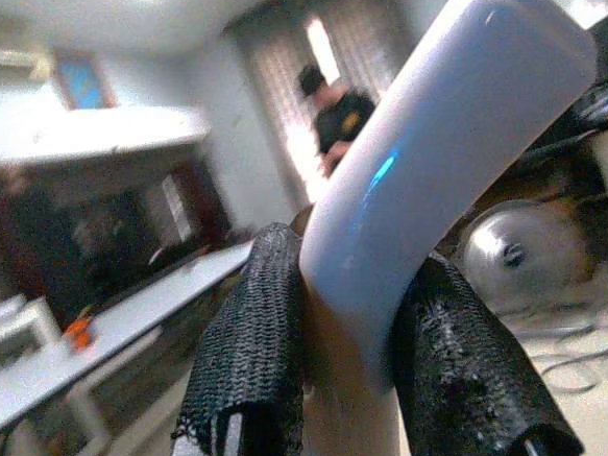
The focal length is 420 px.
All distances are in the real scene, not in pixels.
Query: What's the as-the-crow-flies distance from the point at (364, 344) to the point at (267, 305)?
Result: Approx. 0.8 inches
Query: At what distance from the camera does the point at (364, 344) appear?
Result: Approx. 3.0 inches
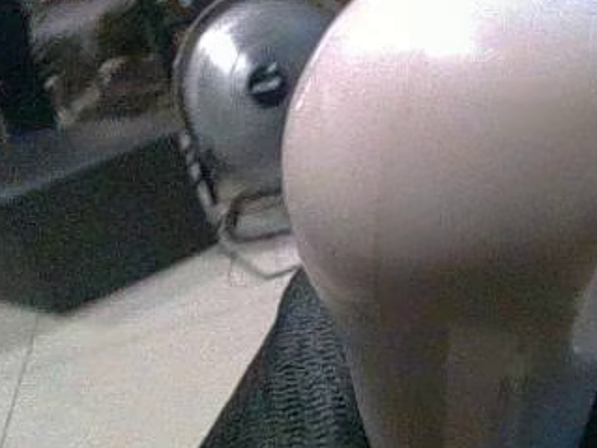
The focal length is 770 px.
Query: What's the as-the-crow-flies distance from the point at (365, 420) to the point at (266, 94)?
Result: Approx. 57.6 inches
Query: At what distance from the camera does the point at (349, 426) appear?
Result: Approx. 2.4 inches
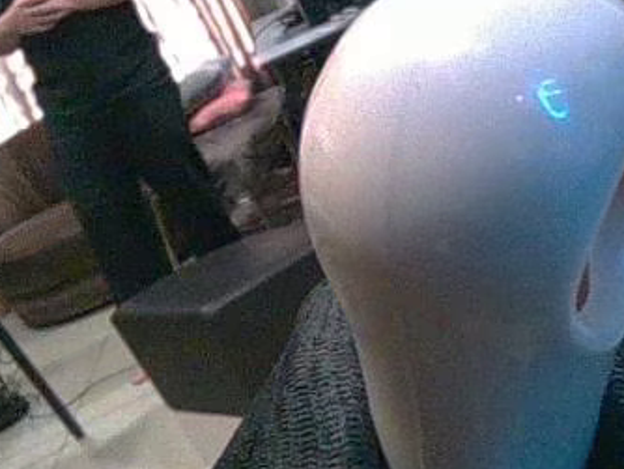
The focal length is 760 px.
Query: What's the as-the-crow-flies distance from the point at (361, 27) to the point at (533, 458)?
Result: Approx. 1.5 inches
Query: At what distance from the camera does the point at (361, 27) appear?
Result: Approx. 2.6 inches
